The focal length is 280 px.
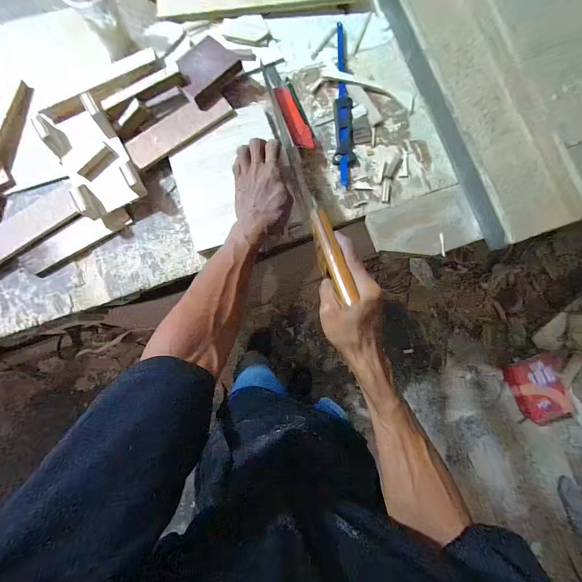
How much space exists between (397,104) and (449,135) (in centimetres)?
10.6

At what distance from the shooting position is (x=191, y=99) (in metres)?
0.448

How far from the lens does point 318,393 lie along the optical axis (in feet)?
3.928

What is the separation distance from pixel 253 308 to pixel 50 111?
2.914ft

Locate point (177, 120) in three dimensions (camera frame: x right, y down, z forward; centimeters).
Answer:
(-18.2, -27.3, 45.5)

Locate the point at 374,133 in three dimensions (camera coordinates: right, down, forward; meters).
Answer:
(0.144, -0.271, 0.491)

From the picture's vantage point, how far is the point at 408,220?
47.4 cm

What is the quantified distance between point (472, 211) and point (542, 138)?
15.8cm

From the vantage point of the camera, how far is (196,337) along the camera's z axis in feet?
0.896

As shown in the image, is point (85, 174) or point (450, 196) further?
point (450, 196)

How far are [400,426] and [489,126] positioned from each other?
0.509 metres

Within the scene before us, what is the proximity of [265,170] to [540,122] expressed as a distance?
0.461 metres

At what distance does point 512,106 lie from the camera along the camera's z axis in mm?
481

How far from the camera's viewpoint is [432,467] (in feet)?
0.971

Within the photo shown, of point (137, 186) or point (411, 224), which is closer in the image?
point (137, 186)

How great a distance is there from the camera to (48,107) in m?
0.468

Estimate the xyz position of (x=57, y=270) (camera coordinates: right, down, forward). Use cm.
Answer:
(-37.0, -3.2, 45.1)

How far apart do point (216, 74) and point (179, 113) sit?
82 millimetres

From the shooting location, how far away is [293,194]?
458 mm

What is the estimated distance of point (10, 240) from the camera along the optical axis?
1.460 feet
